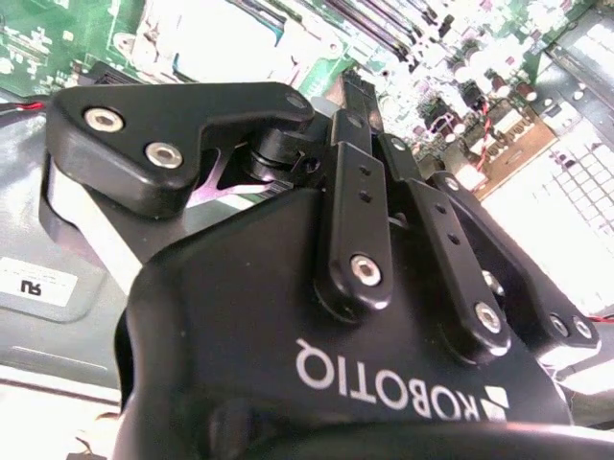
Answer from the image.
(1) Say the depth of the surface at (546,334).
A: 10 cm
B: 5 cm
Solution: A: 10 cm
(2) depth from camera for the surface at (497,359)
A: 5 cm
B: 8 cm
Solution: B: 8 cm
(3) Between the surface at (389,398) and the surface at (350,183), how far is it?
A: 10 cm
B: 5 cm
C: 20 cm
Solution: B: 5 cm
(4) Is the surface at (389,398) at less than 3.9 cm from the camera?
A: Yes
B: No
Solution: B: No
